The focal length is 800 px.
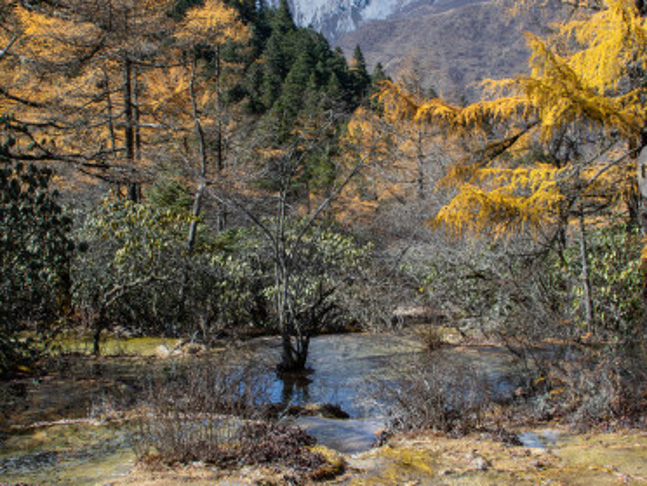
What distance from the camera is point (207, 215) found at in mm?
24959

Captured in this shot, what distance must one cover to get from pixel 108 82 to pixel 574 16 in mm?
15019

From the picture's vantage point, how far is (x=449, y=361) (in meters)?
12.2

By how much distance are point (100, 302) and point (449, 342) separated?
21.1 ft

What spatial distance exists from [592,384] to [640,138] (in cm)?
304

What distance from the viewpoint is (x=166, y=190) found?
21.6 metres

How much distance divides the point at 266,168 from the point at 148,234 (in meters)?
5.96

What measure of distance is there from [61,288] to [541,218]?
612 cm

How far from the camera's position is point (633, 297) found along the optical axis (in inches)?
474

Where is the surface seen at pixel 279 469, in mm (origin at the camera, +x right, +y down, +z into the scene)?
(-328, 1664, 6092)

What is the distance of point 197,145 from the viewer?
23366 mm

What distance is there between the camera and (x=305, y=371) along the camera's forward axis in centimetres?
1234

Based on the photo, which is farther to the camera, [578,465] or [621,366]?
[621,366]

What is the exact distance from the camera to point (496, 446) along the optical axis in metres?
7.13

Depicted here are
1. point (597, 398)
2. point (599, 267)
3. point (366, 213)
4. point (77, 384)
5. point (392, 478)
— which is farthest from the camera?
point (366, 213)

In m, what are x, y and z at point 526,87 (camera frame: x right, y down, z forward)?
(2.17, -1.66, 8.37)

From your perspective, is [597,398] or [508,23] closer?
[597,398]

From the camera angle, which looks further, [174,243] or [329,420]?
[174,243]

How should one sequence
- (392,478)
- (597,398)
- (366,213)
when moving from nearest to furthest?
(392,478) < (597,398) < (366,213)

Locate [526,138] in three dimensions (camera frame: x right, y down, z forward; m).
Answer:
(2.63, -1.36, 10.23)

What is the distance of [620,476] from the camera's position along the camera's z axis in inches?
241

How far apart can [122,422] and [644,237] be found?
20.4 ft

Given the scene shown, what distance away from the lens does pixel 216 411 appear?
25.8ft
